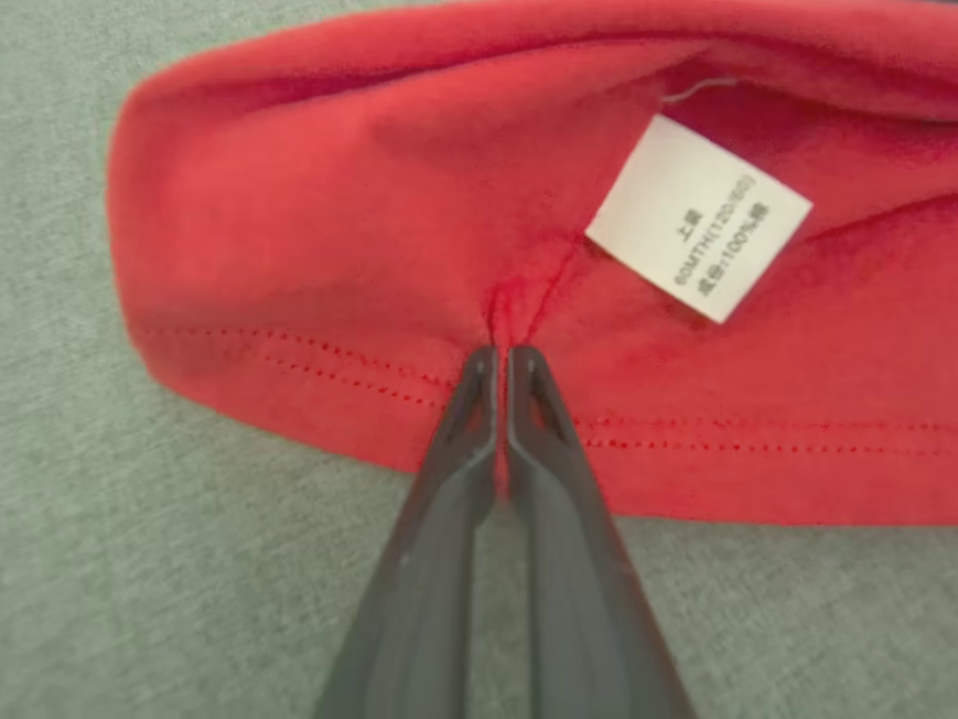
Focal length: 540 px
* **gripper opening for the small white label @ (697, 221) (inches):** 1.1
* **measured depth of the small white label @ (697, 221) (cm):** 9.1
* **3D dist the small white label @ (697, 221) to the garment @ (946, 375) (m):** 0.054
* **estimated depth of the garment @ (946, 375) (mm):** 95
